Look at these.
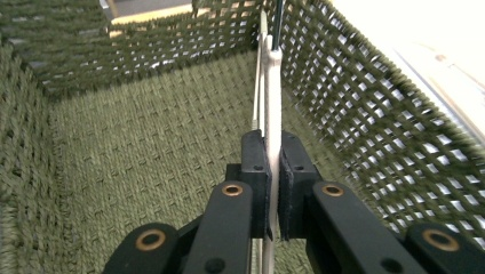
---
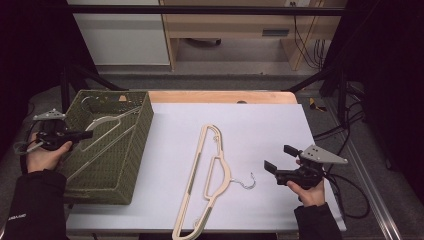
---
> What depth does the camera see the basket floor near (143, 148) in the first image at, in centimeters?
24.2
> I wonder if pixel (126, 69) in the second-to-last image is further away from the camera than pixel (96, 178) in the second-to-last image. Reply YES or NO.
YES
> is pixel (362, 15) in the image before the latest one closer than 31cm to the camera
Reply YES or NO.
NO
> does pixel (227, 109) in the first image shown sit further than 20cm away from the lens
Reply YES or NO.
YES
